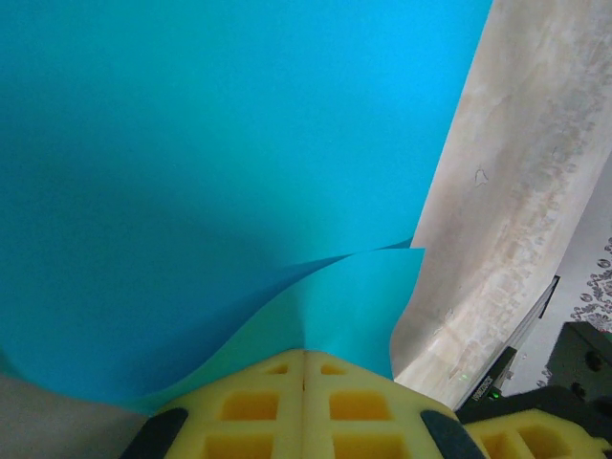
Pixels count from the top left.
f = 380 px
1. Let me know the depth of the point at [434, 425]. [cm] Digits only.
6.0
2. How far away does the point at [306, 279] sit from the point where this was shot (cm)? Digits only.
8.3
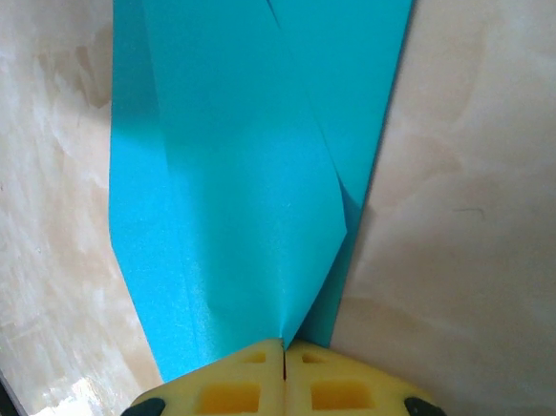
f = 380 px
3. Let me know the depth of the point at [251, 333]. [cm] Digits only.
9.5
4. How far away does the point at [492, 277] sit from the point where this was shot (cm)? Digits only.
6.0
